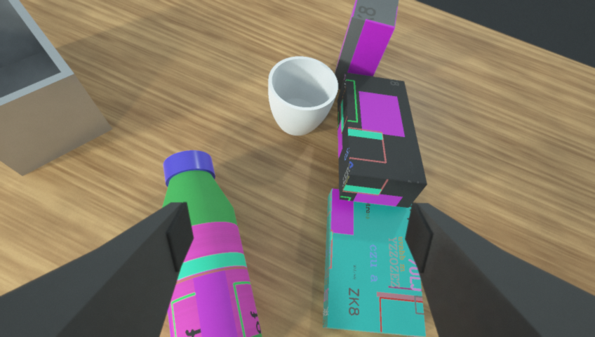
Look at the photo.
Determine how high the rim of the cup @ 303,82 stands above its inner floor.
approx. 0.037 meters
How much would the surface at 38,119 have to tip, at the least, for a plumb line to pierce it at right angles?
approx. 90 degrees
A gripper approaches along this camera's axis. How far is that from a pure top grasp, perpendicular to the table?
approx. 28 degrees
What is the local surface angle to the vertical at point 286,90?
approx. 15 degrees
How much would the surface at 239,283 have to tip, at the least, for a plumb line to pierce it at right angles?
approx. 49 degrees
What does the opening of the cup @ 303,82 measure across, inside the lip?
approx. 0.044 meters
